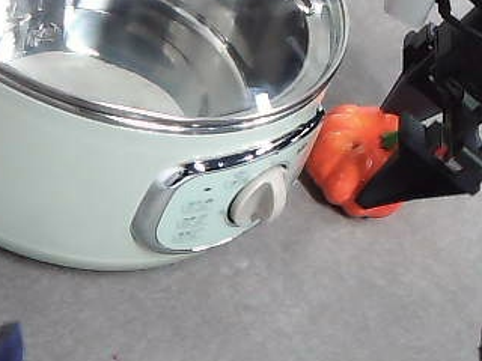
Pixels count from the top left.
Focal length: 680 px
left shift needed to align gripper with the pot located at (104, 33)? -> Yes
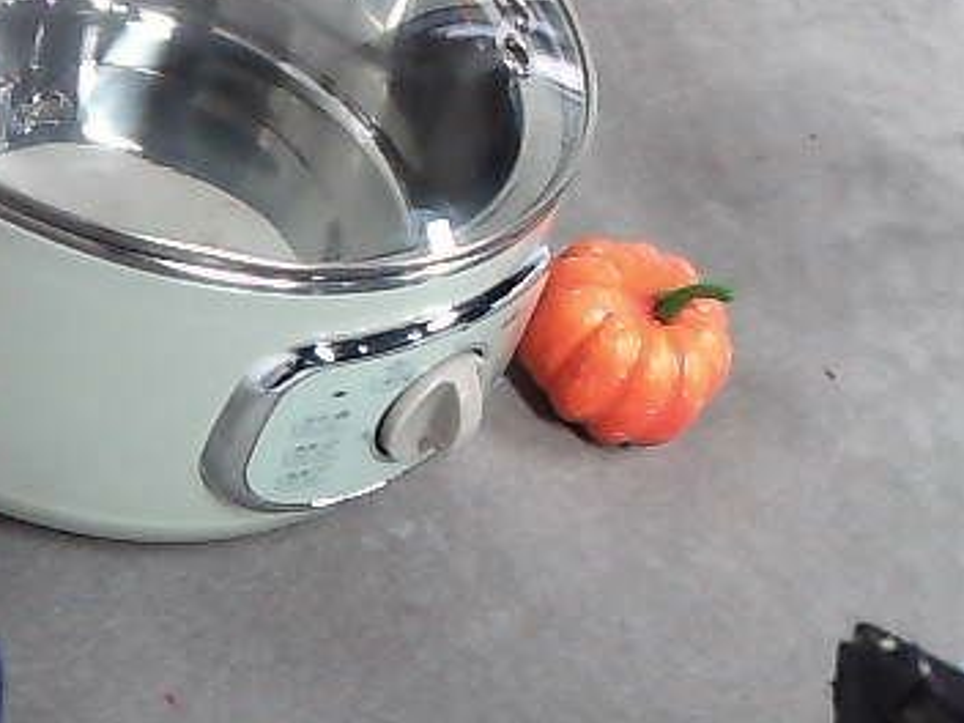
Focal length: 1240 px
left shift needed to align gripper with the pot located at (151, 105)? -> Yes
